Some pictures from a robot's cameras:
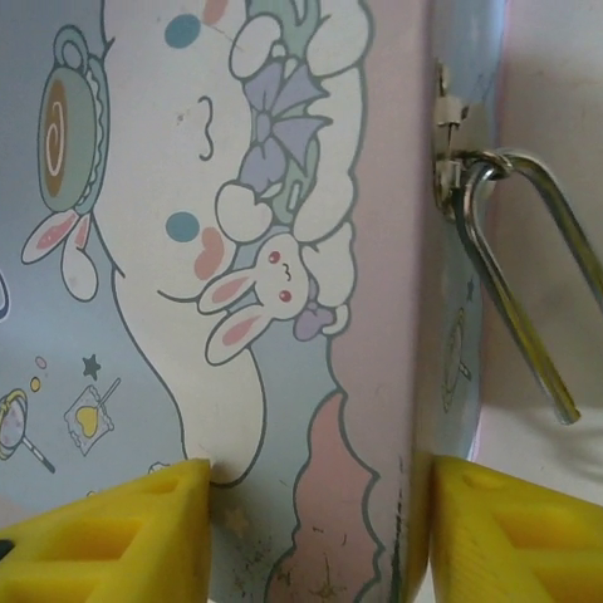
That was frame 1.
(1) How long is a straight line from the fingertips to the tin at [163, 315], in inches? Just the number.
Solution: 1.7
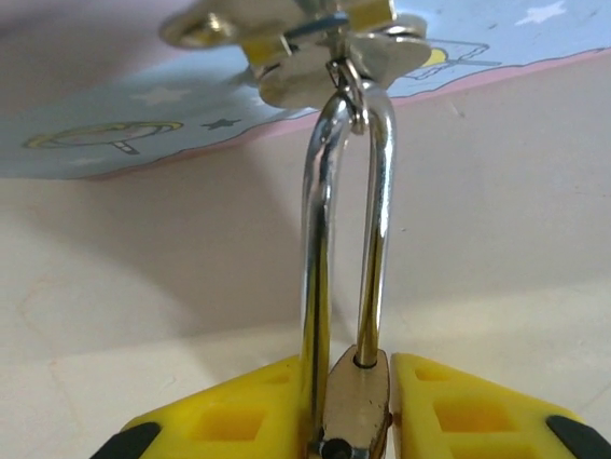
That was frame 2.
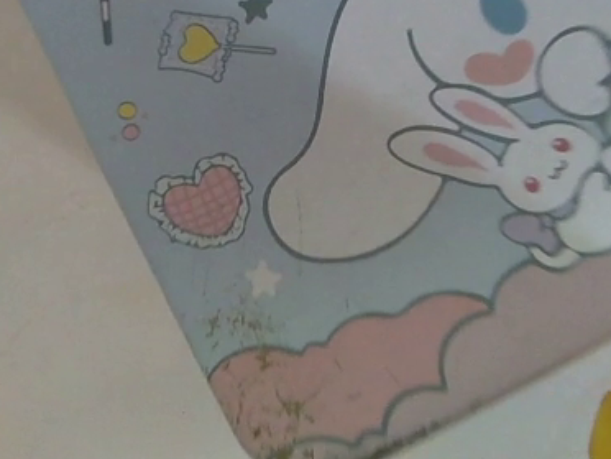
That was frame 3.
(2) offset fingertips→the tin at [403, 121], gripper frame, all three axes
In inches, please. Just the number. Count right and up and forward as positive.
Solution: [+0.7, +1.5, +1.0]
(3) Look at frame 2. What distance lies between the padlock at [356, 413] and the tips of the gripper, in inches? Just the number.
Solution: 0.7
